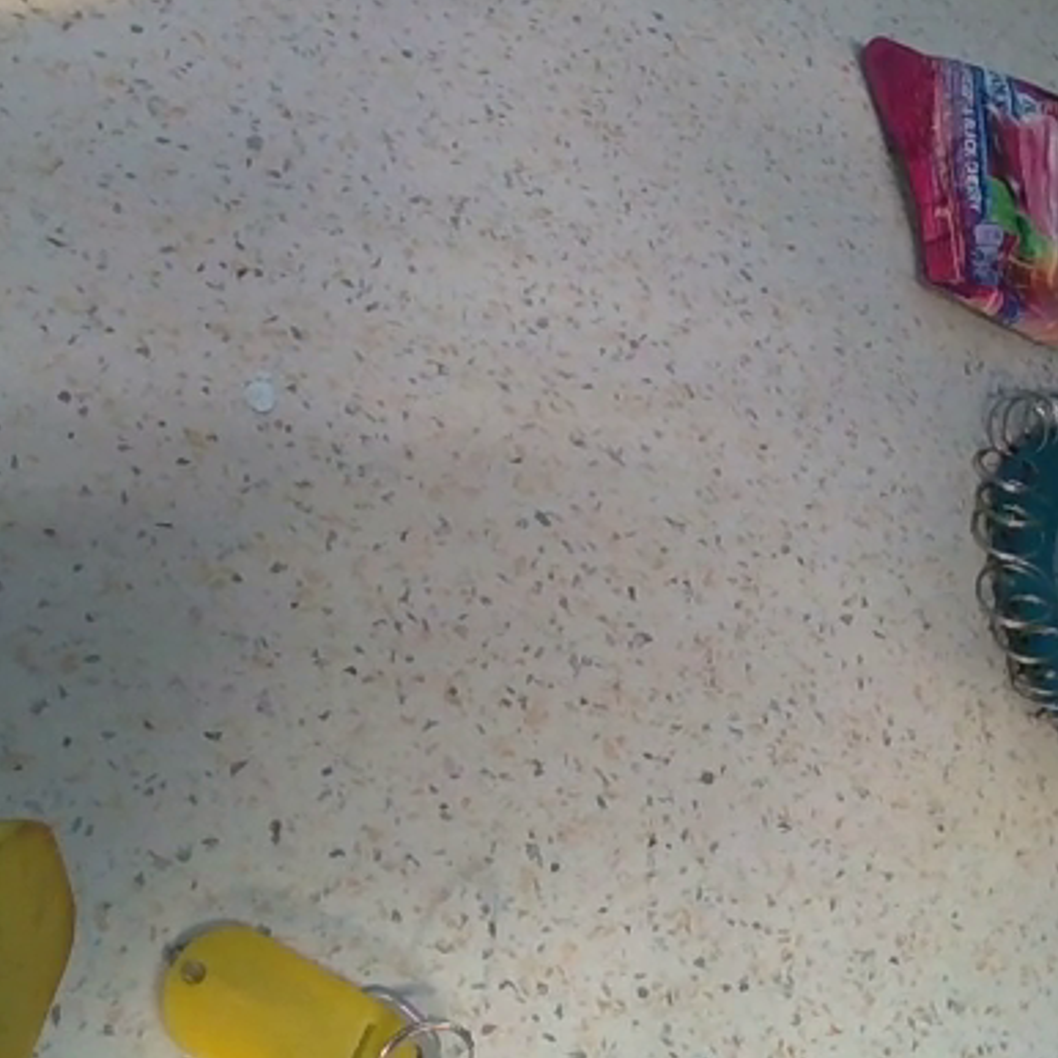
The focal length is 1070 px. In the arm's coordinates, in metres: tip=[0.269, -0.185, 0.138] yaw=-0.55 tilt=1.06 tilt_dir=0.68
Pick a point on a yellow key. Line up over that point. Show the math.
Yellow key: at (280, 1026)
Where the gripper would land: (236, 975)
Error right in the picture: about 0.008 m
Error up in the picture: about -0.008 m
Picture right, in the arm's axes = (cos(yaw), sin(yaw)) = (cos(-0.55), sin(-0.55)) = (0.853, -0.523)
Picture up, in the arm's axes = (-sin(yaw), cos(yaw)) = (0.523, 0.853)
Move = error right * picture right + error up * picture up = 0.008 * (0.853, -0.523) + (-0.008) * (0.523, 0.853) = (0.003, -0.011) m
New position = tip + move = (0.269, -0.185) + (0.003, -0.011) = (0.272, -0.196) m
Length of the move = sqrt(0.003^2 + (-0.011)^2) = 0.011 m
Lined up to begin with (within 0.02 m)? 0.011 < 0.02, so yes
